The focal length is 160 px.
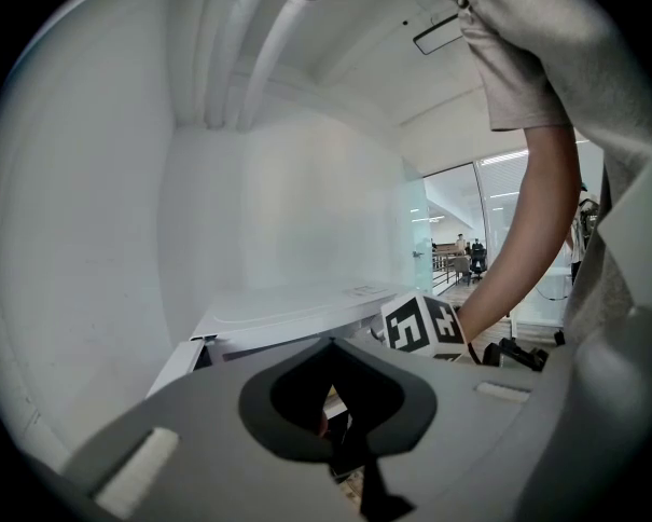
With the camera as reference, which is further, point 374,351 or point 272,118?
point 272,118

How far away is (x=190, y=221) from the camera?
787mm

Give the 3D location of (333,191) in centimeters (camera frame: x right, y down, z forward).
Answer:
(6.2, -59.5, 131.9)

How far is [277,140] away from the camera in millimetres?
1053

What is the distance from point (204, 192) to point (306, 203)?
2.298 feet

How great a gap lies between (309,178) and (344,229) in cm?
50.5

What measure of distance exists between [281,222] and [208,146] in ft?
2.416

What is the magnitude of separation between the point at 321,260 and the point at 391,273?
0.910 meters

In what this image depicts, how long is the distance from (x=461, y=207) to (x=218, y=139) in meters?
4.907

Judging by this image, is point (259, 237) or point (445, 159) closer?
point (259, 237)

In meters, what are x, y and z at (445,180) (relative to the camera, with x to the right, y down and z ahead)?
(2.419, -1.643, 2.631)

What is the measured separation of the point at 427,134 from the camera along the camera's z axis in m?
2.052

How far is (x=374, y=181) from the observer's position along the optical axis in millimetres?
1605

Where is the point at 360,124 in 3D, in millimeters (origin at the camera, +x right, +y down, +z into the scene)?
(400, -1636, 1577)

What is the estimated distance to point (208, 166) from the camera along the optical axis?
822mm

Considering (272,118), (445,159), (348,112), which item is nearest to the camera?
(272,118)

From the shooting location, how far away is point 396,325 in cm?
16.1

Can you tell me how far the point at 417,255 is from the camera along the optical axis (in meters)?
1.995

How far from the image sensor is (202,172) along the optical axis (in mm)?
804

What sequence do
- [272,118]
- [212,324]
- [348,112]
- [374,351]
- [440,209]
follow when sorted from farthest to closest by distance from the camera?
[440,209]
[348,112]
[272,118]
[212,324]
[374,351]

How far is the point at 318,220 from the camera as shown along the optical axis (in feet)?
4.059

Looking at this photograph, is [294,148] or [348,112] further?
[348,112]

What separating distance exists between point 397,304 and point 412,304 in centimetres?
2.2
